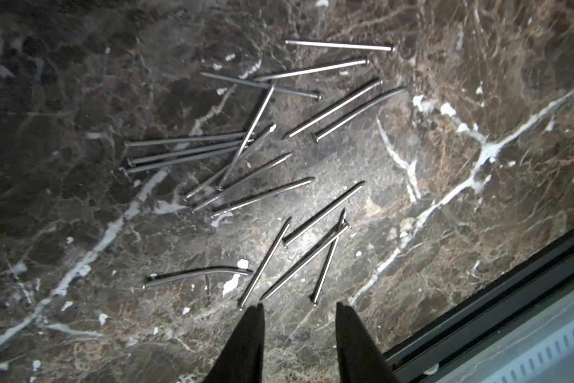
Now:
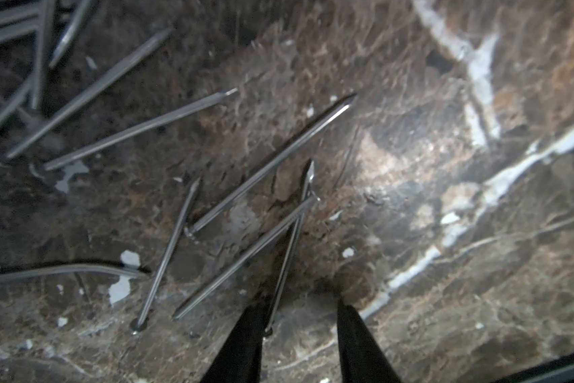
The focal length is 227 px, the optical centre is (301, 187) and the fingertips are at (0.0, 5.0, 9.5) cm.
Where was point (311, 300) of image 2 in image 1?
[339, 281]
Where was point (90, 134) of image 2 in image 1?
[238, 197]
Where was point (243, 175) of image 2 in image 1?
[312, 216]
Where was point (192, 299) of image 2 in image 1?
[274, 287]
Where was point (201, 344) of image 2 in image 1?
[273, 317]
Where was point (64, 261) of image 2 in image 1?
[201, 268]
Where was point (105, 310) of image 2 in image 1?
[218, 299]
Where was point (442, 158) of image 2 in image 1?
[399, 207]
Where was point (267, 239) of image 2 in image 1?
[320, 248]
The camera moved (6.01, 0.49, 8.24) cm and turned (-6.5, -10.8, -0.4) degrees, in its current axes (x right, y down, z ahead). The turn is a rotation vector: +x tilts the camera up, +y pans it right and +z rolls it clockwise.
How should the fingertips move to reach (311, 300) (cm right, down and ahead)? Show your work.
Same point in image 1: (339, 281)
Lens distortion: small
Without the rotation = (339, 281) rotated by (6.5, 10.8, 0.4) degrees = (382, 256)
Shift in x = 382 - 311 = 71 px
Pixels from centre = 382 - 301 = 81 px
Depth = (focal length × move right - pixels from centre × move ahead) / shift = (227 × 6.01 - 81 × 8.24) / 71 = (1364.27 - 667.44) / 71 = 696.83 / 71 = 9.8 cm
Right of the camera ≈ 0.4 cm
Down from the camera ≈ 4.5 cm
From the fingertips = (right, down, depth) - fingertips = (0.4, 4.5, 9.8) - (0.0, 5.0, 9.5) = (0.4, -0.5, 0.3) cm
Between the fingers? yes
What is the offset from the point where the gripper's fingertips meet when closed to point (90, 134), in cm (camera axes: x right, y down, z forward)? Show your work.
Same point in image 1: (238, 197)
Lens distortion: small
Without the rotation = (238, 197) rotated by (6.5, 10.8, 0.4) degrees = (282, 171)
Shift in x = 282 - 90 = 192 px
Pixels from centre = 282 - 301 = -19 px
Depth = (focal length × move right - pixels from centre × move ahead) / shift = (227 × 6.01 - (-19) × 8.24) / 192 = (1364.27 - (-156.56)) / 192 = 1520.83 / 192 = 7.9 cm
Right of the camera ≈ -7.4 cm
Down from the camera ≈ -1.7 cm
From the fingertips = (right, down, depth) - fingertips = (-7.4, -1.7, 7.9) - (0.0, 5.0, 9.5) = (-7.4, -6.7, -1.6) cm
Between the fingers? no
